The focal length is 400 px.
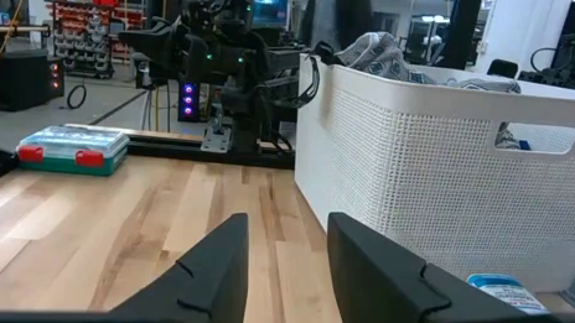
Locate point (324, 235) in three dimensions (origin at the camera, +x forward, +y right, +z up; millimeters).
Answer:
(528, 46, -96)

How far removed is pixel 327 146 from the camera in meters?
0.51

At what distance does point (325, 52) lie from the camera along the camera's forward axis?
507 millimetres

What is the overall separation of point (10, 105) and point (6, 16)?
131.3cm

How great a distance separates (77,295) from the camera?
1.145 feet

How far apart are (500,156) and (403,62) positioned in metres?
0.15

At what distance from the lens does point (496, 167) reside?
39.4 centimetres

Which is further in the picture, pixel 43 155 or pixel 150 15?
pixel 150 15

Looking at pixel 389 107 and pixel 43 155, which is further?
pixel 43 155

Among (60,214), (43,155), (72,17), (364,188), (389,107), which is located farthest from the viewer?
(72,17)

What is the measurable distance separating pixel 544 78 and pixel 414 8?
4.94 meters

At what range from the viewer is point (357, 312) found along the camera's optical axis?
86 millimetres

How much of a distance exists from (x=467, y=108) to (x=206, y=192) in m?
0.39

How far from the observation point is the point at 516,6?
12.137 ft

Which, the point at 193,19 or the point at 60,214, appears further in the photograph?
the point at 193,19

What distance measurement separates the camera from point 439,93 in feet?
1.17

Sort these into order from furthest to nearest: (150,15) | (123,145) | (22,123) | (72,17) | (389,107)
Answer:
1. (72,17)
2. (22,123)
3. (150,15)
4. (123,145)
5. (389,107)

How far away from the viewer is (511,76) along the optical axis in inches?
28.69

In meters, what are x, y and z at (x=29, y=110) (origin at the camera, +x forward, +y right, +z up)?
(4.112, -2.801, 0.551)

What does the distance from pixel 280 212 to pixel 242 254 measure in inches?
19.74

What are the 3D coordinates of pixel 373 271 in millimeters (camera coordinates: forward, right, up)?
(76, 16, -21)

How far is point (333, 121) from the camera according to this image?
19.11 inches

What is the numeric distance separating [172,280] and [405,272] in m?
0.04
